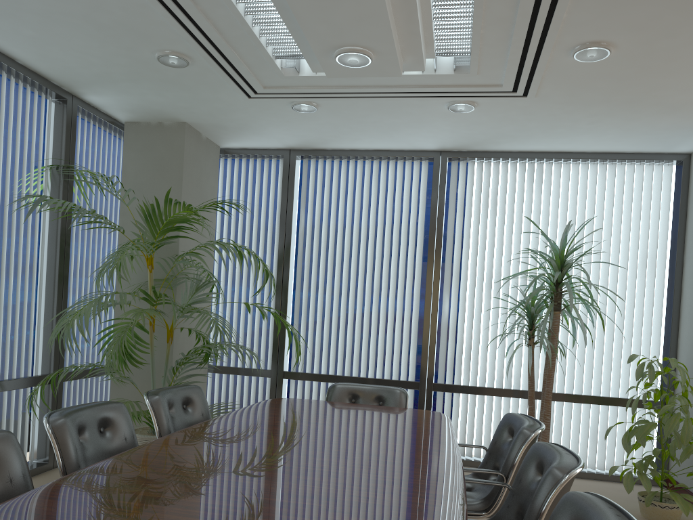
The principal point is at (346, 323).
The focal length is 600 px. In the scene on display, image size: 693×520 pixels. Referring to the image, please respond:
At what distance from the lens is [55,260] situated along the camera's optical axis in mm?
4781

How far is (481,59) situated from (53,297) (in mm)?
3655

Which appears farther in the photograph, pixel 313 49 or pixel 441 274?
pixel 441 274

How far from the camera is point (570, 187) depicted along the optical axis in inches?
225

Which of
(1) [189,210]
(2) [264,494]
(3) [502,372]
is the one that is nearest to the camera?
(2) [264,494]

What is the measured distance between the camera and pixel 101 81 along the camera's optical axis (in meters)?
4.49

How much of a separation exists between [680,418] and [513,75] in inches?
112

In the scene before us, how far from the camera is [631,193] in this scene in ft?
18.3

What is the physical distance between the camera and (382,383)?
5.94 m

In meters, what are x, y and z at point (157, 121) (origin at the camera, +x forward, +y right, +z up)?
(5.40, -1.71, 1.83)

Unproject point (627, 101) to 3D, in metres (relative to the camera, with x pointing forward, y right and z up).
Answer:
(4.25, 2.00, 1.58)

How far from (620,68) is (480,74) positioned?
86 centimetres

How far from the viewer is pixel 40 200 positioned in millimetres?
3994

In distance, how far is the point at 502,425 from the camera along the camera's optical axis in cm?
372

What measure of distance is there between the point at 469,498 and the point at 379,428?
635mm

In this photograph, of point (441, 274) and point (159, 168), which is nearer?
point (159, 168)

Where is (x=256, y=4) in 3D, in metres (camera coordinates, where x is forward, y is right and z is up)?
(3.33, -0.50, 1.78)

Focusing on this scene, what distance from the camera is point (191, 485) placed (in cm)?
220

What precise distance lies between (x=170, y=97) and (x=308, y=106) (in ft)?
3.66

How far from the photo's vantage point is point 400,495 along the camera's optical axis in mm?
2231

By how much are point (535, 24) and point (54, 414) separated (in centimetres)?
318

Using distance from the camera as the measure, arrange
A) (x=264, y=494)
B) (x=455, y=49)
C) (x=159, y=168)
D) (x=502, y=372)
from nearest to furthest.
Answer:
(x=264, y=494) → (x=455, y=49) → (x=159, y=168) → (x=502, y=372)

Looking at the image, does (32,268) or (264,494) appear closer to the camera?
(264,494)
